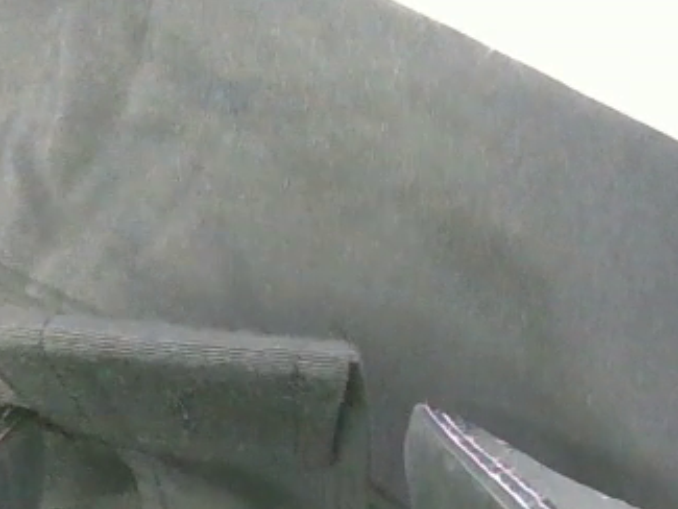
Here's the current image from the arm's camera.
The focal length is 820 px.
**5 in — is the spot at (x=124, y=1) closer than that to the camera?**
No

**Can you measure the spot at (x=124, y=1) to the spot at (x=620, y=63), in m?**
Roughly 0.101 m

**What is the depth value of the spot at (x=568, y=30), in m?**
Roughly 0.156 m

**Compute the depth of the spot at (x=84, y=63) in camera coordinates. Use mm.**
Roughly 183 mm

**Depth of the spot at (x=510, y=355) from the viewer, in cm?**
Roughly 15.9 cm

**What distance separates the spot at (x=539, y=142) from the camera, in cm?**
Roughly 15.4 cm

